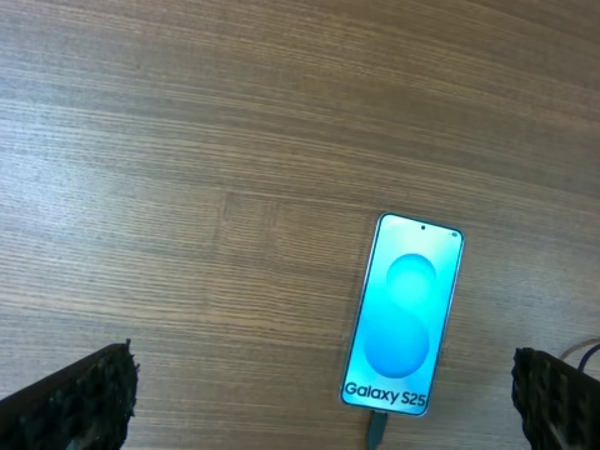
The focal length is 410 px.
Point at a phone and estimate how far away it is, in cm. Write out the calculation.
Location: (419, 248)
Endpoints: (381, 410), (423, 221)
Span in pixels = √((423 − 381)² + (410 − 221)²) = 194 px
True span ≈ 14.6 cm
Distance = focal length × true span / span in pixels = 410 × 14.6 / 194 = 30.9 cm
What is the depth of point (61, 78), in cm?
27.5
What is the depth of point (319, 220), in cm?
30.6
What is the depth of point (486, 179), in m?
0.332
